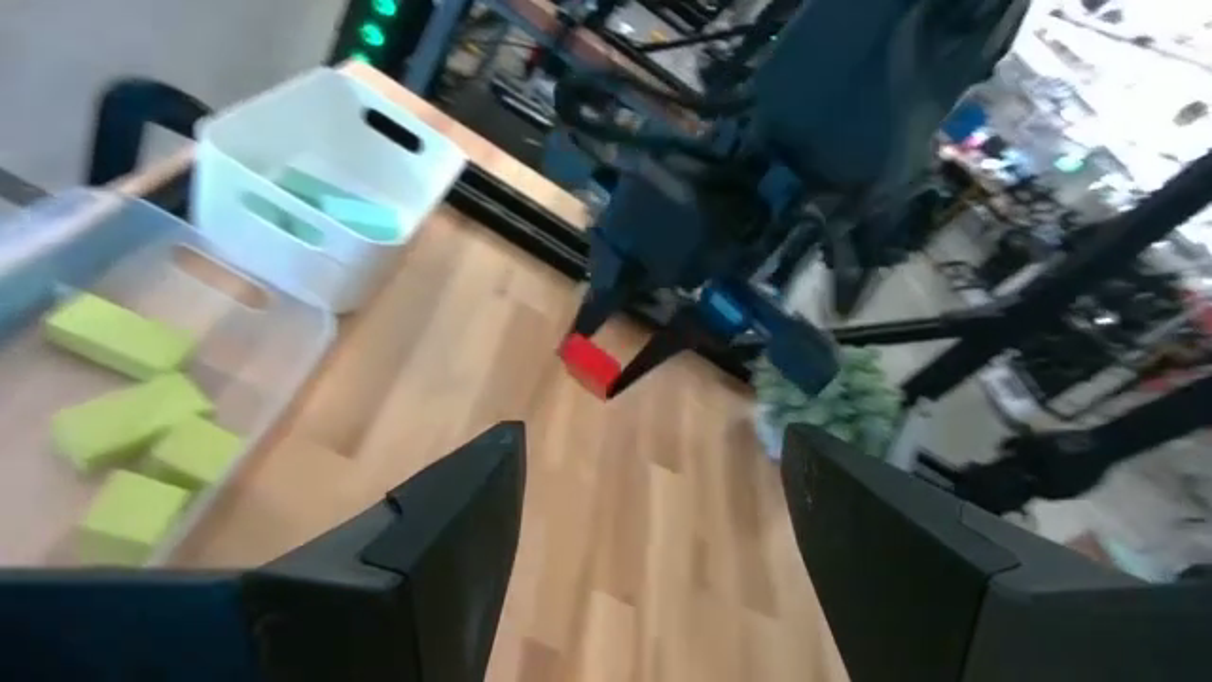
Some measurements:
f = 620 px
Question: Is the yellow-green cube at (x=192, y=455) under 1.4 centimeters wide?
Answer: nope

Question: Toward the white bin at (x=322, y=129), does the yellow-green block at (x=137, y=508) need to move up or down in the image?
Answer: up

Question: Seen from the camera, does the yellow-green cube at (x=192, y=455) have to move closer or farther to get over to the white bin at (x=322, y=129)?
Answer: farther

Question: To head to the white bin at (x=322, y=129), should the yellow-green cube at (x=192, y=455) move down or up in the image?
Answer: up

